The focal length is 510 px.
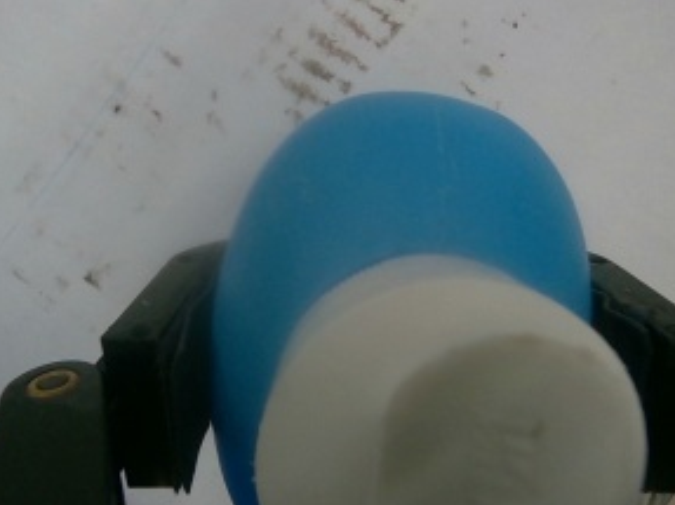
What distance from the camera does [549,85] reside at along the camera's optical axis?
219 mm

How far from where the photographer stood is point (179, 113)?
216mm

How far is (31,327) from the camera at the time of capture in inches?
9.08

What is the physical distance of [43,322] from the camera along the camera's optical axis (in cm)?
23.0

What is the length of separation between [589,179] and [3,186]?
0.258 metres

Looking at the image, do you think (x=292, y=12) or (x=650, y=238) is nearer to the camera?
(x=292, y=12)

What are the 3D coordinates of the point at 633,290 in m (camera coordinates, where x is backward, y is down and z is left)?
(-0.090, 0.007, -0.052)

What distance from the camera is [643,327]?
0.079 meters

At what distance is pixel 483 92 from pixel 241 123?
10.5 centimetres

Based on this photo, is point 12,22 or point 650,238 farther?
point 650,238

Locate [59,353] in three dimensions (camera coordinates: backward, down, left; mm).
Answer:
(-233, 46, 127)

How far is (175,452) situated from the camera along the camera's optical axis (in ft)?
0.246

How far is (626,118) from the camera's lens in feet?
0.730

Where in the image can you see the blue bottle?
(401, 196)

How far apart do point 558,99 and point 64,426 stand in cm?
22.2

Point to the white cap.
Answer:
[459, 393]

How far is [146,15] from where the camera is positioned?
20.9cm

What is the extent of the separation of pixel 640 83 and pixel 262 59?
0.164 meters
